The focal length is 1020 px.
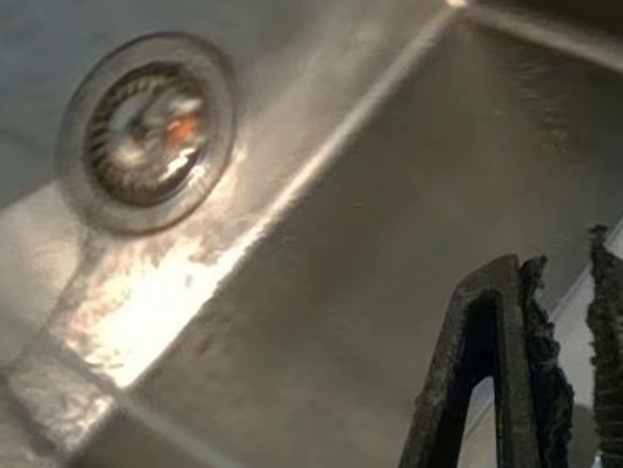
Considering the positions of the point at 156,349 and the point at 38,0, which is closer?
the point at 38,0

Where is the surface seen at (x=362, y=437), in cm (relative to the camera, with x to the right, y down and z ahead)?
(2.9, 11.8, 58.3)

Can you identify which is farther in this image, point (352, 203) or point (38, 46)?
point (352, 203)

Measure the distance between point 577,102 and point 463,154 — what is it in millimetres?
85

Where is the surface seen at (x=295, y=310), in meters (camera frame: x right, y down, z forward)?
(-0.009, 0.048, 0.641)

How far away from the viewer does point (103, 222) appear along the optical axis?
1.968 feet

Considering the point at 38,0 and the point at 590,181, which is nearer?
the point at 38,0

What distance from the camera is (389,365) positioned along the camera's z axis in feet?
1.977

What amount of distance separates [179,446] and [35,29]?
0.245m

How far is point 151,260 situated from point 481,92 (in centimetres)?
24.9

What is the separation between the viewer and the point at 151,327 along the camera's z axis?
0.641 meters

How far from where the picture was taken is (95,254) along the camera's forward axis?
1.981 ft

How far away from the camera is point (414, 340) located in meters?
0.606

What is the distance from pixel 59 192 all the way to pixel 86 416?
5.58 inches

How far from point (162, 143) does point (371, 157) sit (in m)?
0.150

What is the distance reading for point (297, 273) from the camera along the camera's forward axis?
656 mm

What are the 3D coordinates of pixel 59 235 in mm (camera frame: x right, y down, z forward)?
(-135, 2, 583)

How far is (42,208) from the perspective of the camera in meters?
0.570

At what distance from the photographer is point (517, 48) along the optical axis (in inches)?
28.11

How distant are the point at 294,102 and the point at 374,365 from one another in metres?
0.180

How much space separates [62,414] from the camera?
2.033ft
